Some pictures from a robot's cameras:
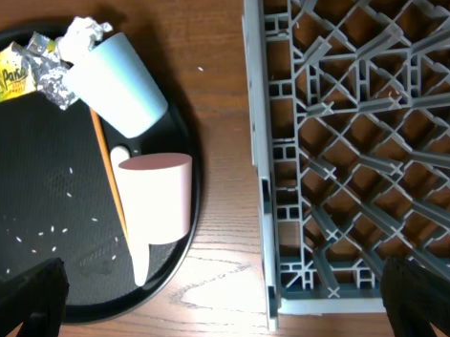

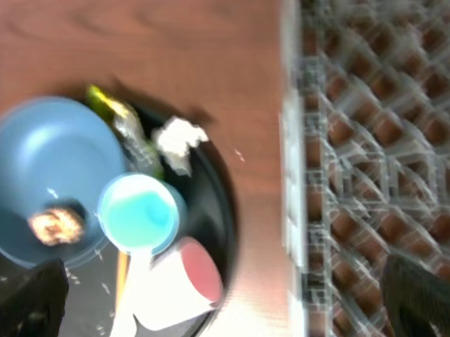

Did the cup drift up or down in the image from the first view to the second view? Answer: down
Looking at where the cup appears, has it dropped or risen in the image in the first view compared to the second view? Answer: risen
